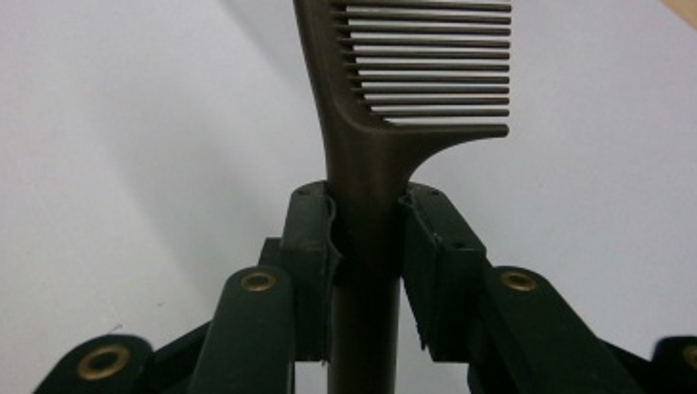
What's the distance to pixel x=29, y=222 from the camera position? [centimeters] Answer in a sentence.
In this image, the depth of pixel x=29, y=222 is roughly 17.3 centimeters.
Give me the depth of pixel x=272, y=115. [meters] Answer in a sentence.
From the viewpoint of this photo, pixel x=272, y=115 is 0.211 meters away.
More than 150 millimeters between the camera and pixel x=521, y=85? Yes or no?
Yes.
